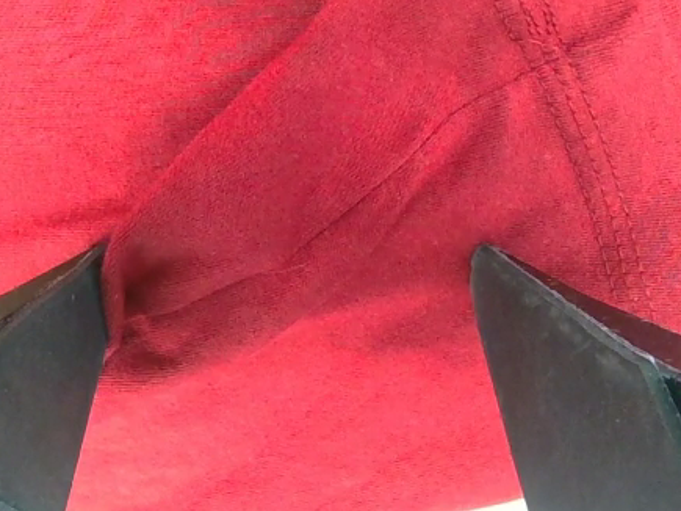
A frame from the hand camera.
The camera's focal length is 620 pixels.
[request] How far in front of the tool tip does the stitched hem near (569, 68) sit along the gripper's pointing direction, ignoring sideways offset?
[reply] Roughly 1.6 cm
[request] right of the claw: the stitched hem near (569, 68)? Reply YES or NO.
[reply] YES
